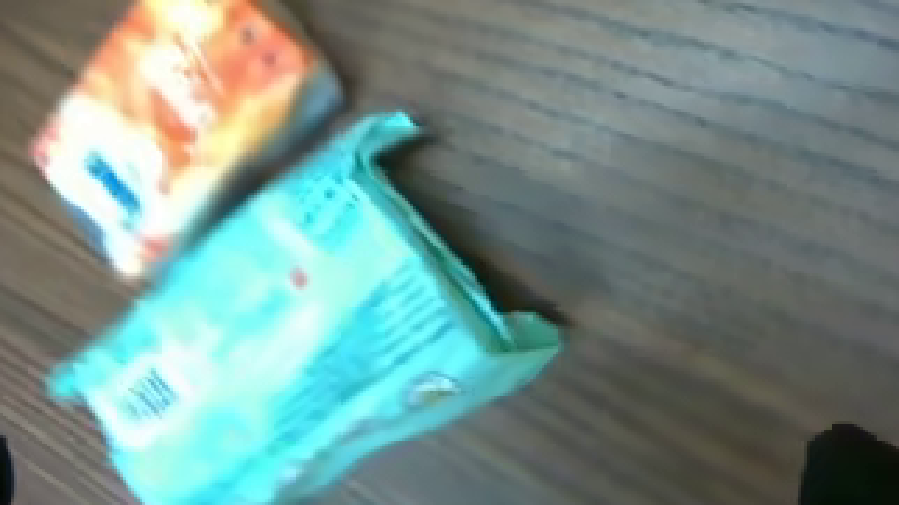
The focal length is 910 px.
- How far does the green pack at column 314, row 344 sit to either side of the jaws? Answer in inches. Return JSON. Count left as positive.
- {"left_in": 1.0}
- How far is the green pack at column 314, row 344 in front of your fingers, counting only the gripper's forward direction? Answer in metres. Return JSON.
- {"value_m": 0.097}
